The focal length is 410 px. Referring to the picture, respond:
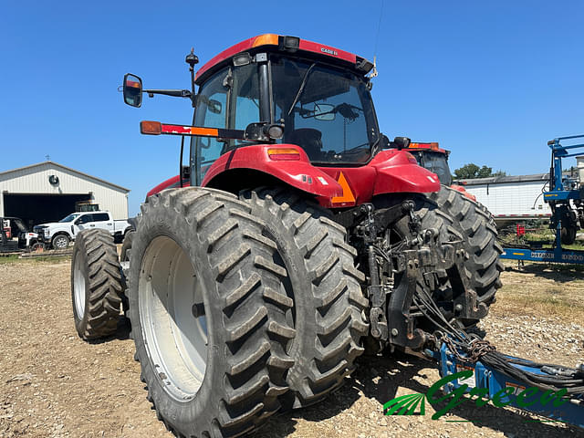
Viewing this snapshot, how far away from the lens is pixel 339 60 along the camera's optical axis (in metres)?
3.68

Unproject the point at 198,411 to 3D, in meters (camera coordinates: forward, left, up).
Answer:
(2.39, 0.54, -1.11)

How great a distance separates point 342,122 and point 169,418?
8.84 feet

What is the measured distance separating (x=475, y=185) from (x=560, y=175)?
1125 centimetres

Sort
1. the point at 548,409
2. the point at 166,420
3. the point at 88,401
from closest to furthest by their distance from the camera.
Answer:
1. the point at 548,409
2. the point at 166,420
3. the point at 88,401

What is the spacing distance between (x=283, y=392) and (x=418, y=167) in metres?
2.16

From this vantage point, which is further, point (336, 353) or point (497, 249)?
point (497, 249)

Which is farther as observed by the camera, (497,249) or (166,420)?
(497,249)

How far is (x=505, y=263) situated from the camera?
36.7ft

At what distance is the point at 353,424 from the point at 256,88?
2581mm

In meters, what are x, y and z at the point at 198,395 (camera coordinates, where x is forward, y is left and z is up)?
(2.43, 0.55, -1.04)

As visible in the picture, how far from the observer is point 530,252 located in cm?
908

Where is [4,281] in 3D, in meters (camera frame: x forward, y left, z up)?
(10.14, 7.09, -1.54)

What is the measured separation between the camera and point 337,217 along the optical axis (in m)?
3.36

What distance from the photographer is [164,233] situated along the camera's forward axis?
9.12 ft

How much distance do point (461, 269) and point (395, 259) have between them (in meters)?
0.52

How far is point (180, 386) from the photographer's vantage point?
9.53ft

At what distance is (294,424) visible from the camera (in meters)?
2.74

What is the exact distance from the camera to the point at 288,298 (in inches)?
90.4

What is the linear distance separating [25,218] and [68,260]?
69.6ft

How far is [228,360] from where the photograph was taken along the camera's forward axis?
2174 millimetres

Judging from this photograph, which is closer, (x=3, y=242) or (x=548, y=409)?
(x=548, y=409)

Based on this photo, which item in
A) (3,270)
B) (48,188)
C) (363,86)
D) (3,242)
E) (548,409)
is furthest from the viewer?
(48,188)
